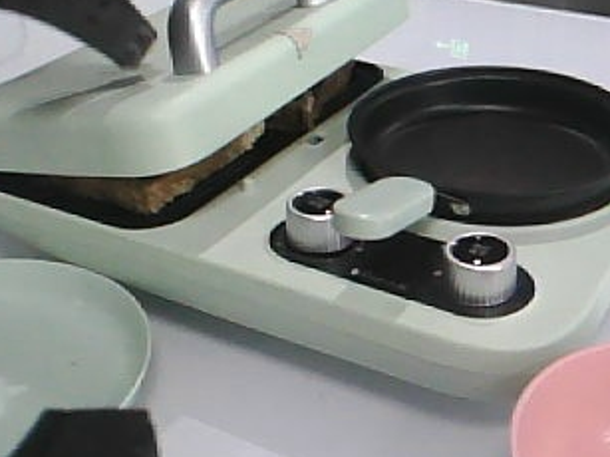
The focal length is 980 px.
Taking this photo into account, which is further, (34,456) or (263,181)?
(263,181)

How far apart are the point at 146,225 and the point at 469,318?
172 millimetres

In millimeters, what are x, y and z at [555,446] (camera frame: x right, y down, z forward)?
(99, 86, 382)

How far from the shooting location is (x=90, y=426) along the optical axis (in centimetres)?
10.1

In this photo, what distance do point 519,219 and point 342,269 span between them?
94 mm

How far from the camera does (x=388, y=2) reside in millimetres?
590

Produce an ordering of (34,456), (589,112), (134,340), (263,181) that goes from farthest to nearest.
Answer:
(589,112) → (263,181) → (134,340) → (34,456)

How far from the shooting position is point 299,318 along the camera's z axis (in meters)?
0.448

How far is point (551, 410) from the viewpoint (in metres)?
0.381

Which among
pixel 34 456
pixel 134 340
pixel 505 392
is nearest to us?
pixel 34 456

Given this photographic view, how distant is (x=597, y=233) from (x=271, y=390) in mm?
175

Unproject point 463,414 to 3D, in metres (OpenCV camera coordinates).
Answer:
(0.074, 0.086, 0.451)

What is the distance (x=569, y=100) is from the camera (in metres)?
0.575

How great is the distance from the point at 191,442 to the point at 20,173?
18.8 cm

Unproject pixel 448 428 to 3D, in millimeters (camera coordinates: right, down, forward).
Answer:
(65, 91, 444)

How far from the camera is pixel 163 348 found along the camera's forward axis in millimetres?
503

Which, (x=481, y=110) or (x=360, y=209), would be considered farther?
(x=481, y=110)

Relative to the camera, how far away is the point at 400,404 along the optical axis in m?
0.458

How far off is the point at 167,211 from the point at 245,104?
2.63 inches

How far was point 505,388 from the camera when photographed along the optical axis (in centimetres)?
41.1

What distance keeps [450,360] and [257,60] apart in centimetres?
18.5

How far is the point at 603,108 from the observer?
556 millimetres

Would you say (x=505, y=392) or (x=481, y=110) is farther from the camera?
(x=481, y=110)
